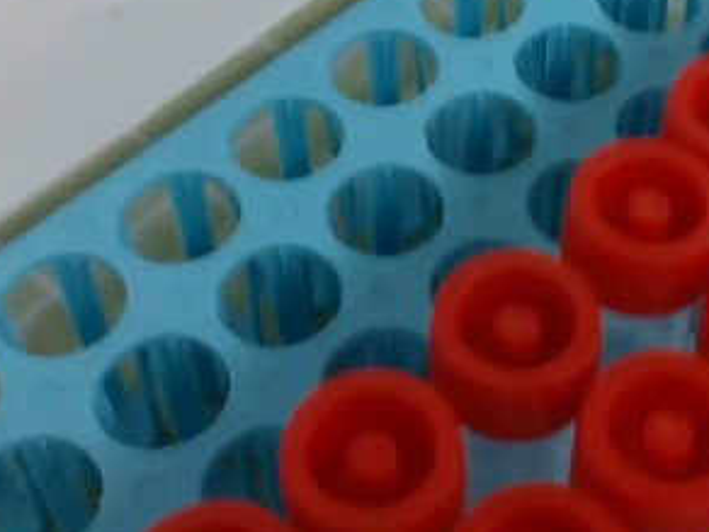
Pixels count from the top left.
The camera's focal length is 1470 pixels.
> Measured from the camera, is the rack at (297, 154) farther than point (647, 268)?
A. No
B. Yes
B
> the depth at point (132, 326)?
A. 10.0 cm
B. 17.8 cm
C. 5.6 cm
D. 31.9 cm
D
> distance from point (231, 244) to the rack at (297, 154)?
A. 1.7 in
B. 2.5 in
A
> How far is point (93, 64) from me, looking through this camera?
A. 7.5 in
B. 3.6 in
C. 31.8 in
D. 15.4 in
D
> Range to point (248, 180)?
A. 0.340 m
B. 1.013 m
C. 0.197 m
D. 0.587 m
A
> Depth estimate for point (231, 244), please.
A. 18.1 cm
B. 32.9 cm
B
